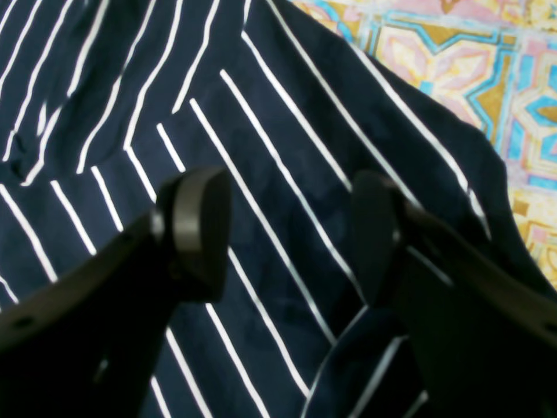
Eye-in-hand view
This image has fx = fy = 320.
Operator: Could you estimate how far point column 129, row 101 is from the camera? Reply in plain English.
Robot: The depth is 8.5 in.
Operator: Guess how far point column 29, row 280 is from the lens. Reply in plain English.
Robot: Its depth is about 8.1 in.
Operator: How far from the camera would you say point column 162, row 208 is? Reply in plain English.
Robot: Roughly 3.4 in from the viewpoint.
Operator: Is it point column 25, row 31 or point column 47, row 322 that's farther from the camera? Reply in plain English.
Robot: Point column 25, row 31 sits farther back.
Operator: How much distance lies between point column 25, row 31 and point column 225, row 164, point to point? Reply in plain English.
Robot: Around 7.6 in.
